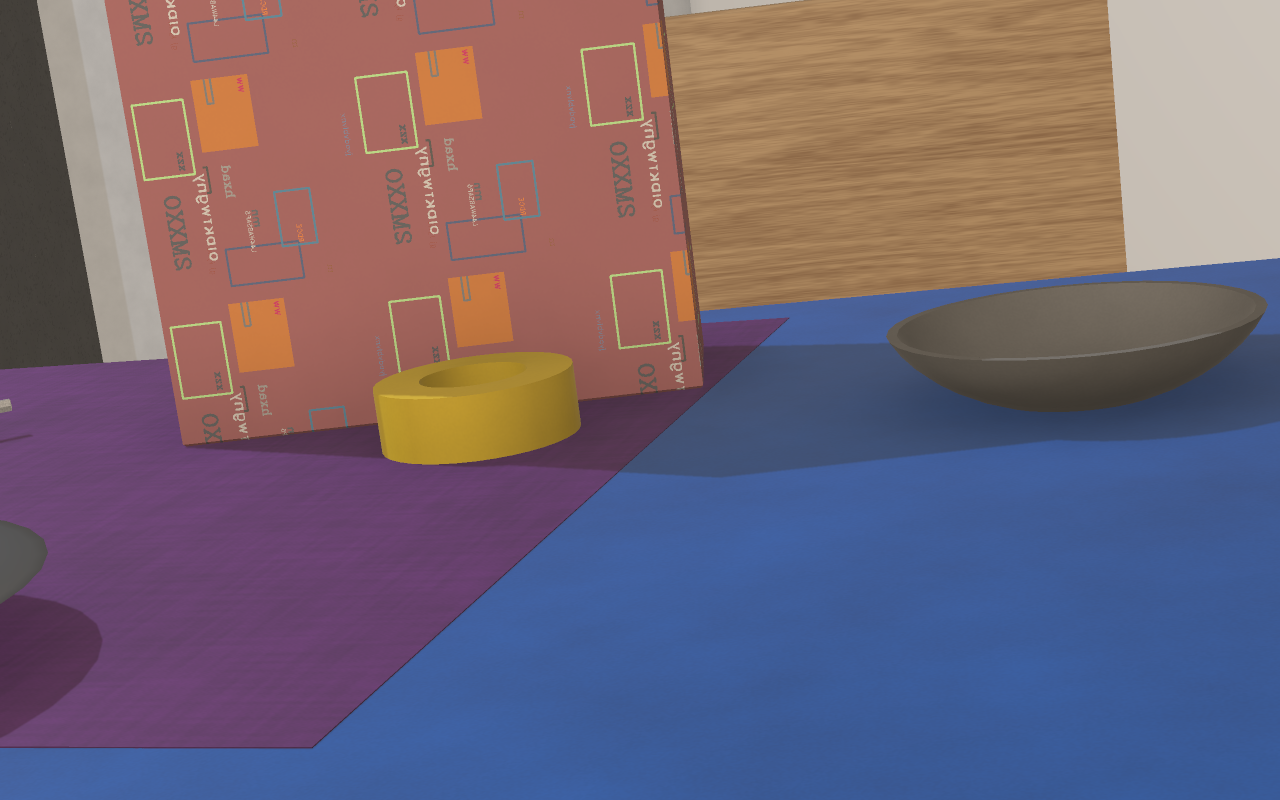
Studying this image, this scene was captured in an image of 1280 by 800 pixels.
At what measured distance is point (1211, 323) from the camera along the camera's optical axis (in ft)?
1.89

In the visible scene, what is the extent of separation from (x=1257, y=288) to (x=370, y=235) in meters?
0.29

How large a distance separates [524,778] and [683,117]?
1884 millimetres

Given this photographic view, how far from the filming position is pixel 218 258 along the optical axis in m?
0.63

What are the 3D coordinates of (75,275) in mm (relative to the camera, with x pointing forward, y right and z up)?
(3825, -1056, 233)

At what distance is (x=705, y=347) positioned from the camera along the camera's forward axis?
2.280 ft

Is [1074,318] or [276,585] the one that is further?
[1074,318]

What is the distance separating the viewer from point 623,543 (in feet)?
1.57

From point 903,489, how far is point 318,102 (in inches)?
9.10

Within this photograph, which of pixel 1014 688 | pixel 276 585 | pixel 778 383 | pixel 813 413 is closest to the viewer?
pixel 1014 688

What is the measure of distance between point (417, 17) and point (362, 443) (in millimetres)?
128

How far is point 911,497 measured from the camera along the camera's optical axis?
485 millimetres

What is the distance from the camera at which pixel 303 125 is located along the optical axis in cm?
61.8

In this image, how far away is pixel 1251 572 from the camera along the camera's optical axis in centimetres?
40.3

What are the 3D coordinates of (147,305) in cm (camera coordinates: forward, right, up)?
(420.4, -101.3, 19.4)

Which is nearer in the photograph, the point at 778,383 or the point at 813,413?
the point at 813,413

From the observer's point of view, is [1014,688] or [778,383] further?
[778,383]

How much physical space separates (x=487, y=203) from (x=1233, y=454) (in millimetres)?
242

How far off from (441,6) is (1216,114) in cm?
377.8

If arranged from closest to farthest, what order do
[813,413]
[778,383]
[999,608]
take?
[999,608], [813,413], [778,383]

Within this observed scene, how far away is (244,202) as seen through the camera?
62.4 cm

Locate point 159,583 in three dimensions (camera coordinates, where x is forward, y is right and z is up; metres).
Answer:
(0.492, -0.116, -0.044)

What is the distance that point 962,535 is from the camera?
451mm
